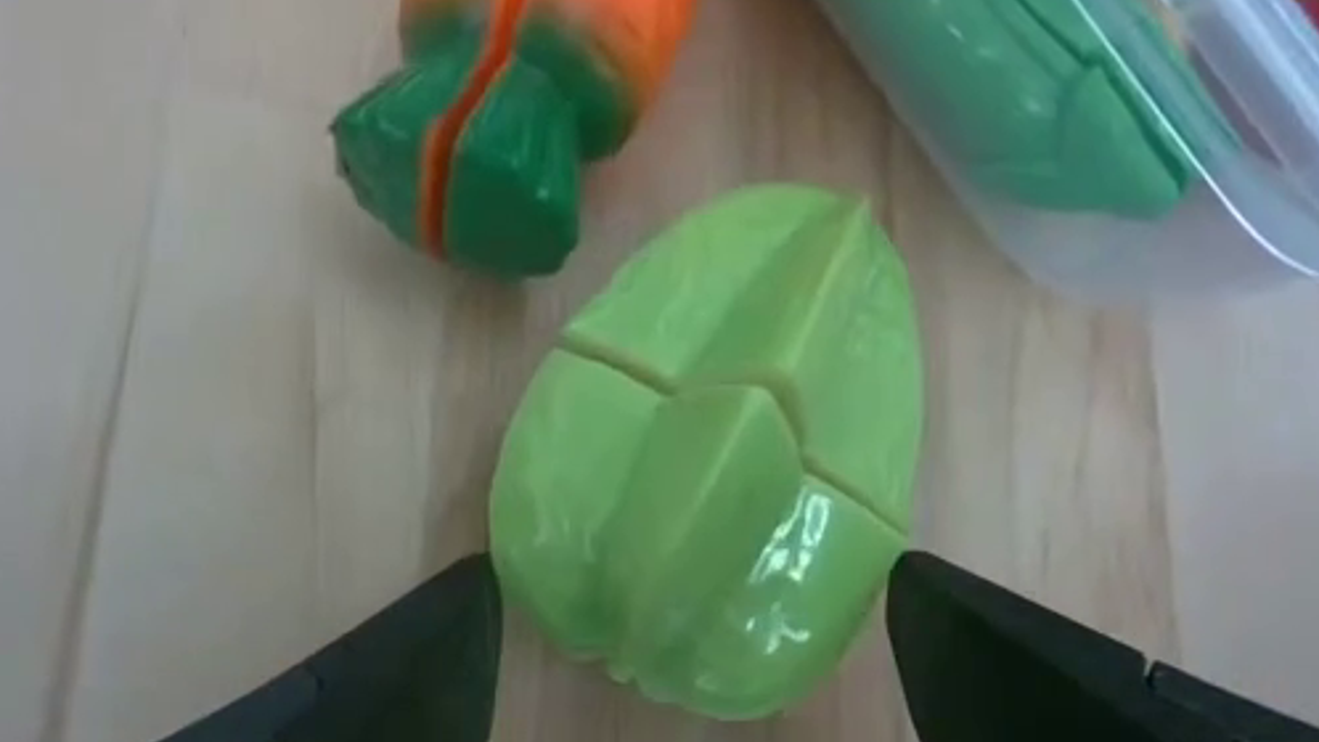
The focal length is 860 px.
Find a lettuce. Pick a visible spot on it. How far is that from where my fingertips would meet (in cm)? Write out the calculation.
Where the fingertips would meet: at (700, 585), depth ≈ 10.9 cm
Lettuce: at (716, 459), depth ≈ 9.7 cm
Forward = object depth - fingertip depth = 9.7 - 10.9 = -1.2 cm
Right of the fingertips ≈ 0.1 cm
Down from the fingertips ≈ -1.6 cm
Straight-line distance = √(forward² + right² + down²) = √((-1.2)² + 0.1² + (-1.6)²) = 2.0 cm
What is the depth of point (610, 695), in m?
0.129
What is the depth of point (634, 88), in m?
0.113
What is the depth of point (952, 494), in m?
0.148
